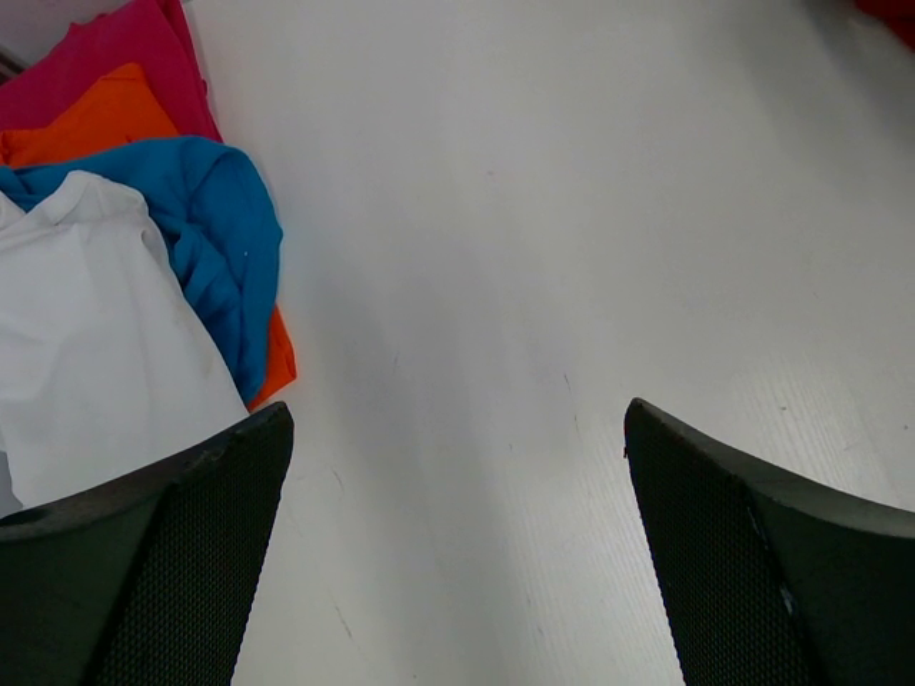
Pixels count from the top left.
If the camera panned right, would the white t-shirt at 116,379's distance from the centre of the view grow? yes
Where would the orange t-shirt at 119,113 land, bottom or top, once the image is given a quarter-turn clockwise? top
